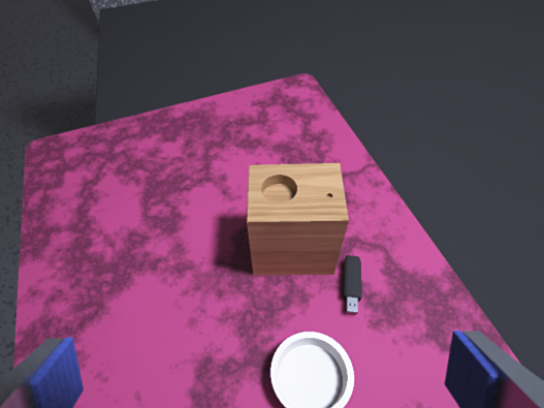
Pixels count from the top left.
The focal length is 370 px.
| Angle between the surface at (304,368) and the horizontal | 0° |
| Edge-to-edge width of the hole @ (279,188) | 26 mm |
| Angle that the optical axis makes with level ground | 53° |
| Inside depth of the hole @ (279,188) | 10 mm |
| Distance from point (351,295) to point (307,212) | 84 mm |
